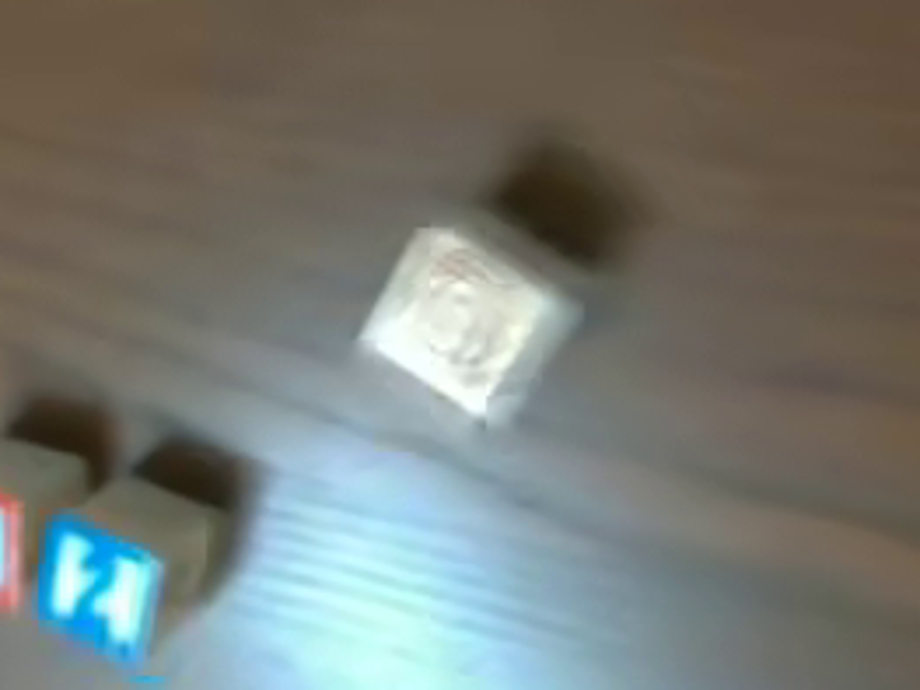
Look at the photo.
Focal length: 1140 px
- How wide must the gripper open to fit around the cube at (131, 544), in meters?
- 0.040 meters
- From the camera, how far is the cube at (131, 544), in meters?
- 0.267 meters
